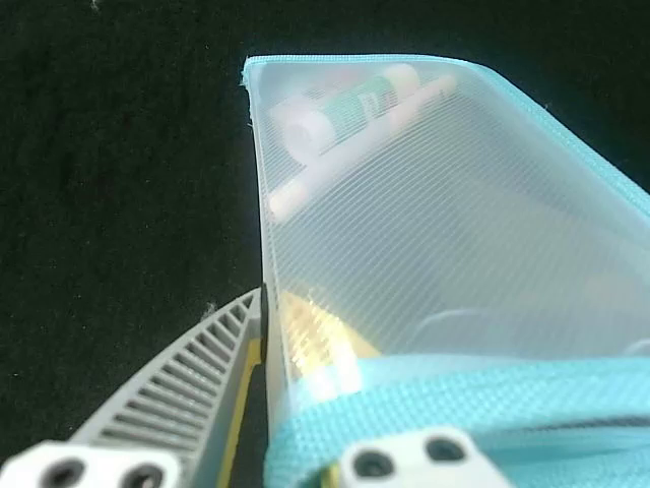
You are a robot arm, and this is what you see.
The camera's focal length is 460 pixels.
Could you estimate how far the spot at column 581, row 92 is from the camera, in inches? 10.3 inches
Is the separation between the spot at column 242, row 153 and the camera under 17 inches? yes
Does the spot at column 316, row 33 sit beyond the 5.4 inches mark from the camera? yes
